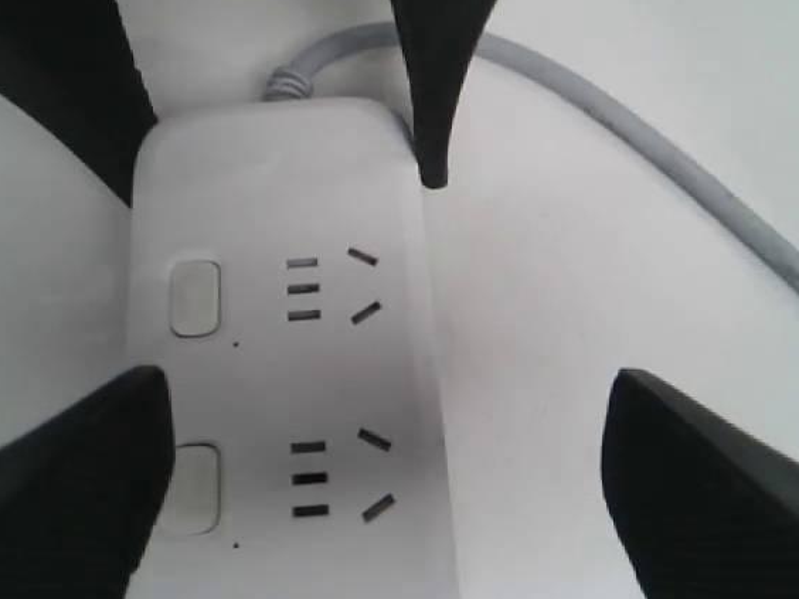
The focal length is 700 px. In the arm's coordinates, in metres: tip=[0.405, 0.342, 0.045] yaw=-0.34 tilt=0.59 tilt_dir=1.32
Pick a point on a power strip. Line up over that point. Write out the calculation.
Power strip: pixel (295, 374)
Spot straight below the gripper: (390, 447)
Offset right in the picture ~ -0.021 m
Offset up in the picture ~ 0.016 m
Picture right, in the arm's axes = (cos(yaw), sin(yaw)) = (cos(-0.34), sin(-0.34)) = (0.943, -0.333)
Picture up, in the arm's axes = (-sin(yaw), cos(yaw)) = (0.333, 0.943)
Move = offset right * picture right + offset up * picture up = -0.021 * (0.943, -0.333) + 0.016 * (0.333, 0.943) = (-0.014, 0.022) m
New position = tip + move = (0.405, 0.342) + (-0.014, 0.022) = (0.391, 0.364) m
Distance to move = sqrt((-0.014)**2 + 0.022**2) = 0.026 m
Lined up before moving (within 0.02 m)? 0.026 >= 0.02, so no
